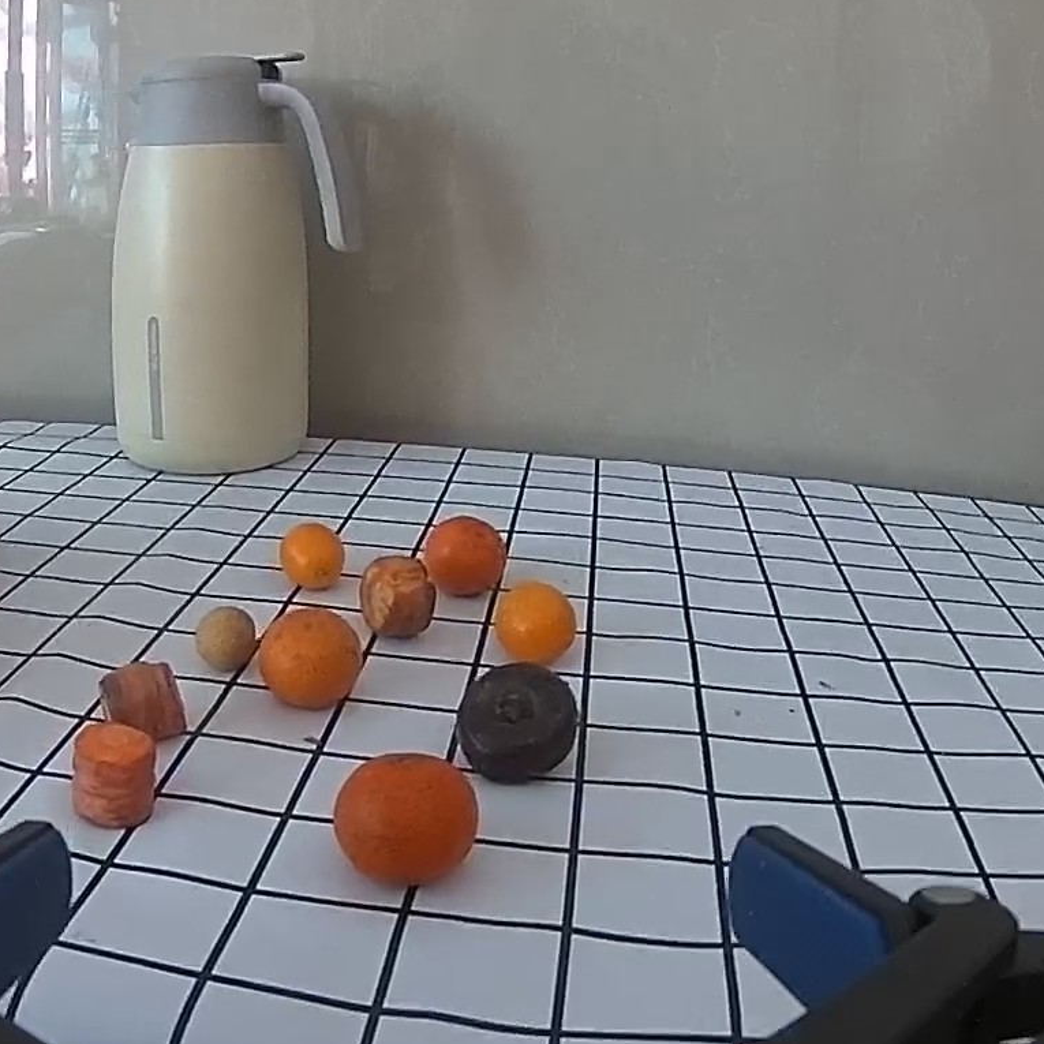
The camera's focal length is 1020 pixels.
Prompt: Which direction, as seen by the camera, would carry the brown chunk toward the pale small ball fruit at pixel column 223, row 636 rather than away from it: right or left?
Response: left

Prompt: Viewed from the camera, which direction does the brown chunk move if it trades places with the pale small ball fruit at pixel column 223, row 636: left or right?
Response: left

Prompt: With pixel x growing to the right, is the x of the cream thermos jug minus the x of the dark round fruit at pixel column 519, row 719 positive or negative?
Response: negative

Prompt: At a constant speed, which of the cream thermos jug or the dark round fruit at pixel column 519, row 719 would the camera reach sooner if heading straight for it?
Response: the dark round fruit

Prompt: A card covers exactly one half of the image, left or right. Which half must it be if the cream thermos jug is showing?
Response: right

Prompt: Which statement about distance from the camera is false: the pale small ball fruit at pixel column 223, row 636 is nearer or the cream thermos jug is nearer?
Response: the cream thermos jug is nearer

